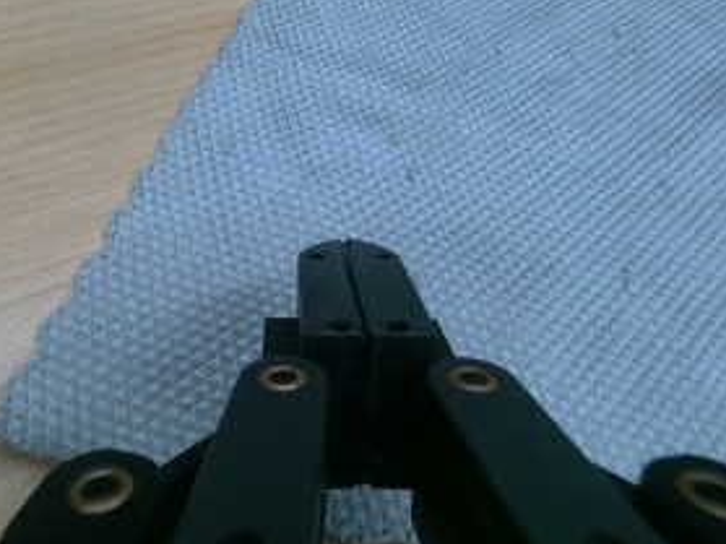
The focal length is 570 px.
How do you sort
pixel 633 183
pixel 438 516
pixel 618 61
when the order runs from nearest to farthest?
1. pixel 438 516
2. pixel 633 183
3. pixel 618 61

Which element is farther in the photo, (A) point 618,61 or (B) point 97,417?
(A) point 618,61

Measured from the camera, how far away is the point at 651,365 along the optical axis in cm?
14.0

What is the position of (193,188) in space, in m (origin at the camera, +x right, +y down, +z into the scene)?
(-0.040, -0.020, 0.130)

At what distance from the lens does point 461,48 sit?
171 mm

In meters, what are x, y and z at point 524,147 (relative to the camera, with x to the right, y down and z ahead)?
(0.043, -0.034, 0.160)

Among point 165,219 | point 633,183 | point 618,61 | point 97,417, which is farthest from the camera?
point 618,61

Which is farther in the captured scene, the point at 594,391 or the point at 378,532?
the point at 594,391

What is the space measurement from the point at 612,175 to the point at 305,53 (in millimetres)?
90

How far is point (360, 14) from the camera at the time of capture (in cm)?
16.8

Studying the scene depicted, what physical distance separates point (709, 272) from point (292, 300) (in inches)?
4.20

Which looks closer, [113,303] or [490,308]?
[113,303]

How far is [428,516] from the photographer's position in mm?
75

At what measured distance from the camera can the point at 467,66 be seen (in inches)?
6.65

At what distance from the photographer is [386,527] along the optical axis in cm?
9.3

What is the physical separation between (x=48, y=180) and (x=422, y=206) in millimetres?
90

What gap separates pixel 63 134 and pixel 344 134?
70 millimetres

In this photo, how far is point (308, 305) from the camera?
0.08m

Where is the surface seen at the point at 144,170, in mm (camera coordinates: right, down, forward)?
(-53, -24, 129)

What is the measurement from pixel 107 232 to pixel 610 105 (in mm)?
144

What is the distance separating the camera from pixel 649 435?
0.436 ft

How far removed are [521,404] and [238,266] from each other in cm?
7.4

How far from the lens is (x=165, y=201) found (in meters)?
0.13
